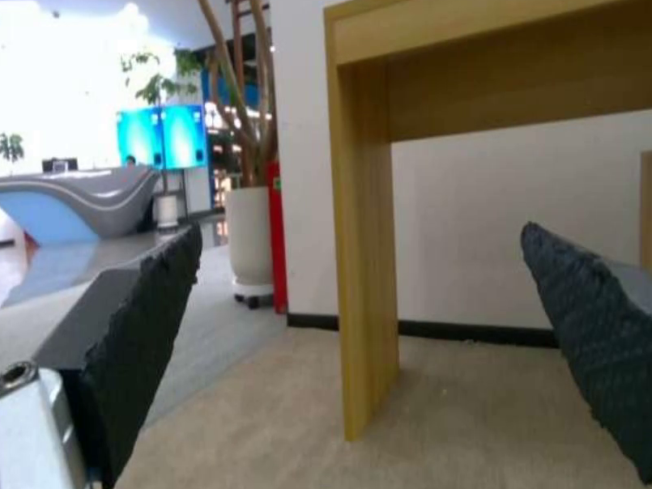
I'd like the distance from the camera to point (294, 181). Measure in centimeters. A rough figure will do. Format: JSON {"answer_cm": 166}
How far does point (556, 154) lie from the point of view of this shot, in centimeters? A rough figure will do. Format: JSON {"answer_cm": 125}
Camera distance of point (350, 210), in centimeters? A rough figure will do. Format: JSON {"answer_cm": 91}
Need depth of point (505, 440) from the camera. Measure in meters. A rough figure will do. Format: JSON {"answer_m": 0.87}
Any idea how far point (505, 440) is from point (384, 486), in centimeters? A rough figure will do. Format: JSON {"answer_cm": 30}
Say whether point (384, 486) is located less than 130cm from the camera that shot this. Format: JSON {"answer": true}
